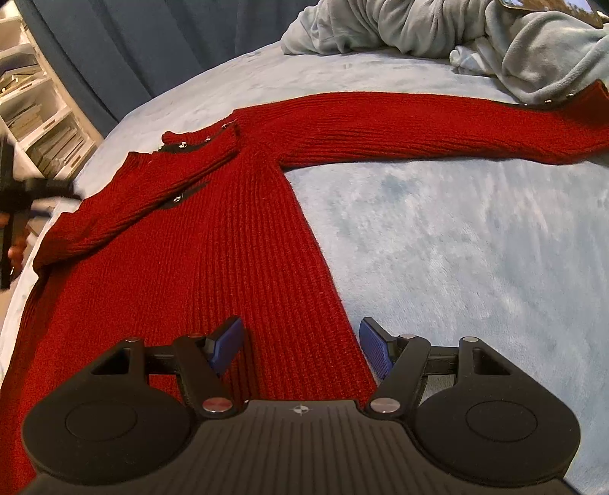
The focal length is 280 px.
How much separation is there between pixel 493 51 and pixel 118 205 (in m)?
0.580

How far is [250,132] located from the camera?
33.4 centimetres

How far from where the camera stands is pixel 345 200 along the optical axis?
0.758 ft

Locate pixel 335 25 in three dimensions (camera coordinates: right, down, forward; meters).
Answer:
(0.079, -0.556, 0.518)

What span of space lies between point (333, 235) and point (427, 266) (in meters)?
0.073

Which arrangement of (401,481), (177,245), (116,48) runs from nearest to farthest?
(401,481) < (177,245) < (116,48)

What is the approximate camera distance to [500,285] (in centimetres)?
14.4

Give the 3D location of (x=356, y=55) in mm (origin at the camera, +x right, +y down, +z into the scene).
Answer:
(124, -467, 537)

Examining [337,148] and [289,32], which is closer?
[337,148]

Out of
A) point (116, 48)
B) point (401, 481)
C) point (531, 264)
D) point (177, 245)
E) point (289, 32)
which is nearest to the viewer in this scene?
point (401, 481)

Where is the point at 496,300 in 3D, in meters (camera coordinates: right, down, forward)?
(0.115, 0.026, 0.140)

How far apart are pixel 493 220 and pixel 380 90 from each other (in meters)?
0.289

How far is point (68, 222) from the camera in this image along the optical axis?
372 millimetres

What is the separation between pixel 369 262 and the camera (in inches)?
7.36

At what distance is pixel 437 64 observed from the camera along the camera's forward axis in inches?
15.40

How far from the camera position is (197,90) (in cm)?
82.0

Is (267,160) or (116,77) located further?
(116,77)

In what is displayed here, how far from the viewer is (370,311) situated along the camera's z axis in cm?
16.5

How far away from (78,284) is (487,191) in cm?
43.6

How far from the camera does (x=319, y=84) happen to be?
44.7cm

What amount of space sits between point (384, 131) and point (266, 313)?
202mm

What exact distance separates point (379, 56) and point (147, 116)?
2.743ft

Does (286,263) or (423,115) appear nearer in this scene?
(286,263)
